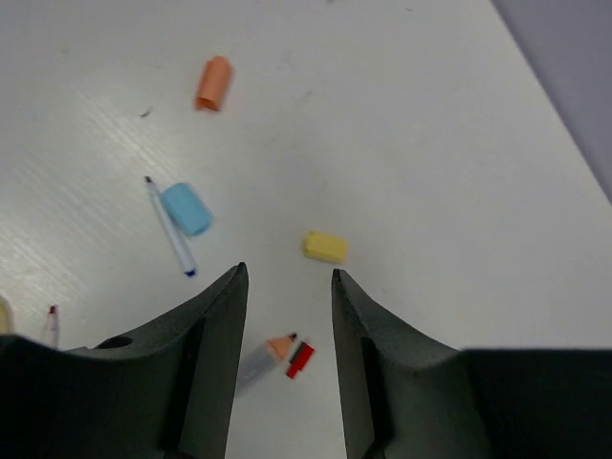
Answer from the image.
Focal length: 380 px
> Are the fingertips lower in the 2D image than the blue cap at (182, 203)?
Yes.
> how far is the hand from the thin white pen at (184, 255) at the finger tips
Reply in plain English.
Something like 19.1 cm.
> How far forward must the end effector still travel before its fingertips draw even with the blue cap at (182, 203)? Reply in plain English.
Roughly 12.4 cm.
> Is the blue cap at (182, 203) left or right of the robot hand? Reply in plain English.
Easy: left.
